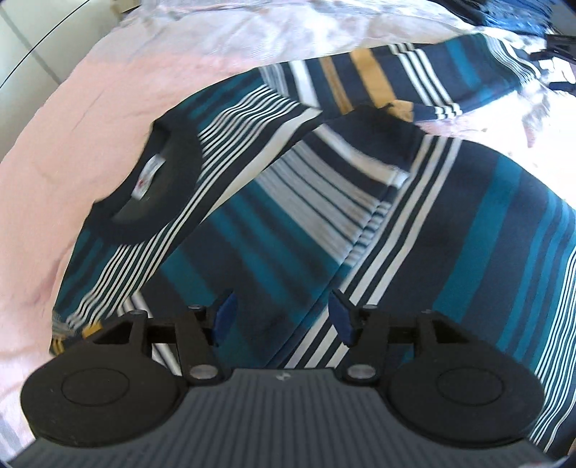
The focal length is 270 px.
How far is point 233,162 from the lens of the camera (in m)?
0.27

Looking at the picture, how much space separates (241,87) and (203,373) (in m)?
0.34

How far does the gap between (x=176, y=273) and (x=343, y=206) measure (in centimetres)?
15.9

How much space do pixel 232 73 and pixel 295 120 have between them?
0.491 ft

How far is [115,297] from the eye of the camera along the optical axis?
238mm

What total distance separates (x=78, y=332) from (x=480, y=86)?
0.56 m

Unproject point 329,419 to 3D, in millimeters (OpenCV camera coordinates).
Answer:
(10, 39, 46)

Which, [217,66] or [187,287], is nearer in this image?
[187,287]

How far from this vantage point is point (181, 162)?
0.923ft

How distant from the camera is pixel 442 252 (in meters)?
0.18

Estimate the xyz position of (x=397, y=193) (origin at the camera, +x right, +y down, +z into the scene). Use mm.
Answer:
(98, -34, 212)

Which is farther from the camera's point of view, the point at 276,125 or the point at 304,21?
the point at 304,21

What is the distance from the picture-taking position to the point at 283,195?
241mm

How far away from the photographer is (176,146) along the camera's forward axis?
0.29m

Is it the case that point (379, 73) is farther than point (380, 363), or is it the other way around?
point (379, 73)

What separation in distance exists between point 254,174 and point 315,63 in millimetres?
190

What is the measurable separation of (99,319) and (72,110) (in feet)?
1.74

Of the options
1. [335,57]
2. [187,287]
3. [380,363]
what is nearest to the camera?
[380,363]

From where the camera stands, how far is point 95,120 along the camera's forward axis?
0.39 meters

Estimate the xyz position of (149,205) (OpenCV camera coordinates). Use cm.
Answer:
(-14.6, -3.0, 27.2)

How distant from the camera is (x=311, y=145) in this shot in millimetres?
251

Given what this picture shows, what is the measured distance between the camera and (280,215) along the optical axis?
233 mm

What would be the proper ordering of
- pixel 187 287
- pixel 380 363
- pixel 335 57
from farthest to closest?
pixel 335 57, pixel 187 287, pixel 380 363
